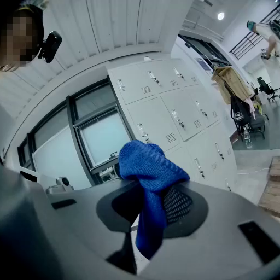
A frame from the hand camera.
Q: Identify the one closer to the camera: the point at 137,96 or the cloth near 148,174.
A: The cloth near 148,174 sits closer.
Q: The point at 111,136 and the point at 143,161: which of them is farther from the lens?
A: The point at 111,136 is the more distant one.
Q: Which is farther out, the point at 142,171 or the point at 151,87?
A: My answer is the point at 151,87.
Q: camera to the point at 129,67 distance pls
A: Its depth is about 654 mm.
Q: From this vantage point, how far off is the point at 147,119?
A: Depth: 603 mm.
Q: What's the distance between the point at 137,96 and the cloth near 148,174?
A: I'd say 667 mm.
